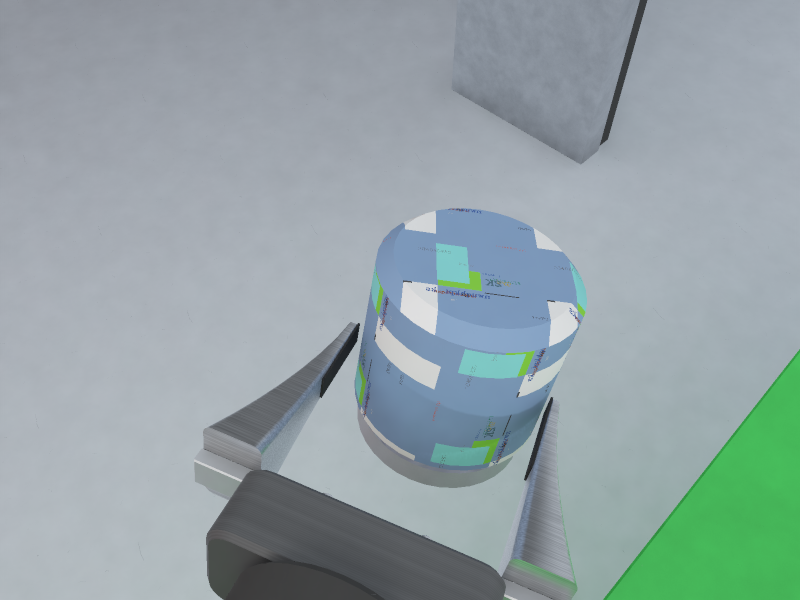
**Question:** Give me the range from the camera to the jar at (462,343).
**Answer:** 0.9 ft

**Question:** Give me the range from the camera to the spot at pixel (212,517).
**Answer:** 4.3 ft

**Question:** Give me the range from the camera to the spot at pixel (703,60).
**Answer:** 7.1 ft

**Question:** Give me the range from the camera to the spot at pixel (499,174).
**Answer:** 6.1 ft

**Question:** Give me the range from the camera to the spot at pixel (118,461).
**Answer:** 4.6 ft

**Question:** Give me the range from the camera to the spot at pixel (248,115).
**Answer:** 6.6 ft

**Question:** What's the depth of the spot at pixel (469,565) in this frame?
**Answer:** 0.7 ft

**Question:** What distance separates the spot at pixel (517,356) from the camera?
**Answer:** 0.9 ft

